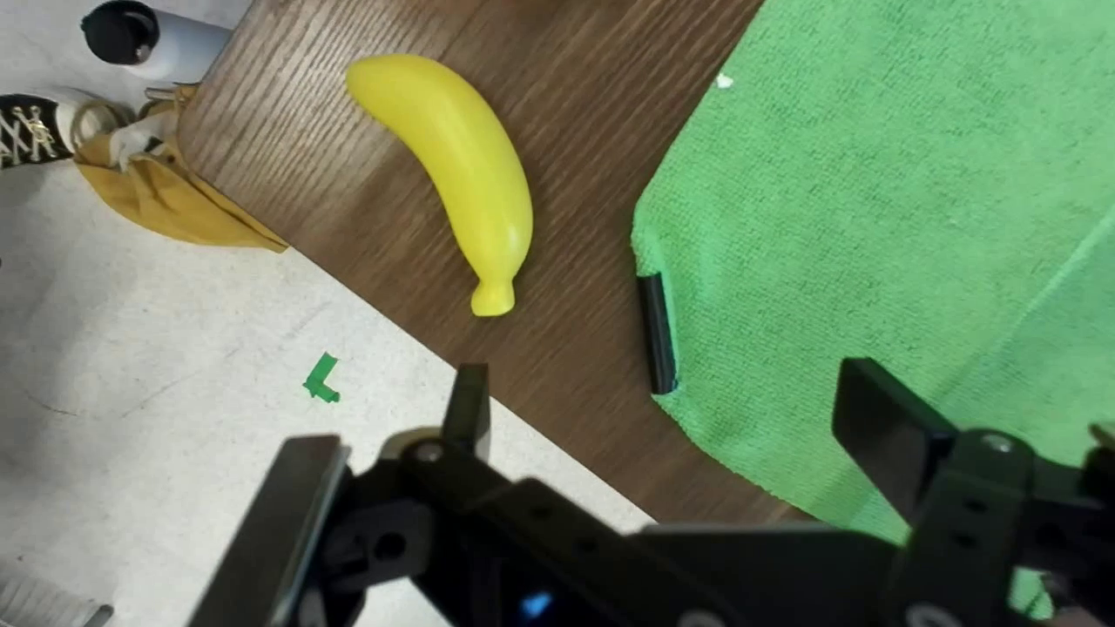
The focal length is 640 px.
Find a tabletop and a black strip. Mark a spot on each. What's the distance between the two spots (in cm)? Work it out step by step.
Tabletop: pixel (584, 261), depth ≈ 24.6 cm
Black strip: pixel (658, 336), depth ≈ 24.8 cm
Gap across the image ≈ 4.1 cm
Depth gap = 24.8 - 24.6 = 0.2 cm
Total distance = √(gap across the image² + depth gap²) = √(4.1² + 0.2²) = 4.1 cm
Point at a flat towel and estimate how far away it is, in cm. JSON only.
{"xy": [879, 199], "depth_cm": 22.9}
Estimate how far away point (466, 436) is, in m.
0.123
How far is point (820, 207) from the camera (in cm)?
23.3
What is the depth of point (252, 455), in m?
1.046
